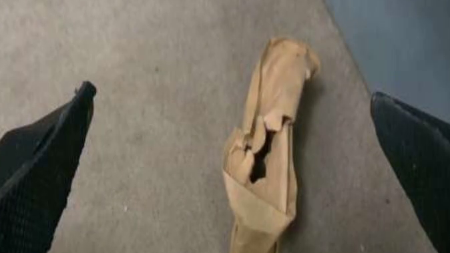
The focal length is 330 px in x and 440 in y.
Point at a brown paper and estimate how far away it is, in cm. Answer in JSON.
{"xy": [262, 187], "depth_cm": 27.1}
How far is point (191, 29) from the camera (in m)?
0.434
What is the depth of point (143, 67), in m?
0.418
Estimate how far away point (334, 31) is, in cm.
39.5
